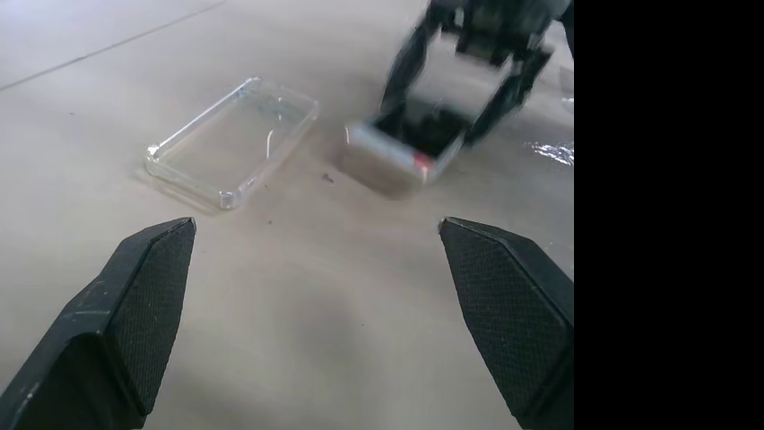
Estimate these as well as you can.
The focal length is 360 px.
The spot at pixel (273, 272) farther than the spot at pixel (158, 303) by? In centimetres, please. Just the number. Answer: 8.5
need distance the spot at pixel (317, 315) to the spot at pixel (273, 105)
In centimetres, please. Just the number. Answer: 16.5
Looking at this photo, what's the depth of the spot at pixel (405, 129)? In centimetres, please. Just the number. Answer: 23.0
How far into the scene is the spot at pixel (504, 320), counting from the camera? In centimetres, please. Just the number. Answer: 7.1
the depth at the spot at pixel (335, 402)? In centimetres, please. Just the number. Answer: 12.0
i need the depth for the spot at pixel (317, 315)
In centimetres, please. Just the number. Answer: 14.6
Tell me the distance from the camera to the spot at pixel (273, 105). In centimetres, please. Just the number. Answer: 25.6
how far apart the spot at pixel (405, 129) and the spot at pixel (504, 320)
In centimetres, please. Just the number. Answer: 18.0
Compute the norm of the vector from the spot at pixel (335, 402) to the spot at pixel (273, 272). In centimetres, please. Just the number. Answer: 6.0
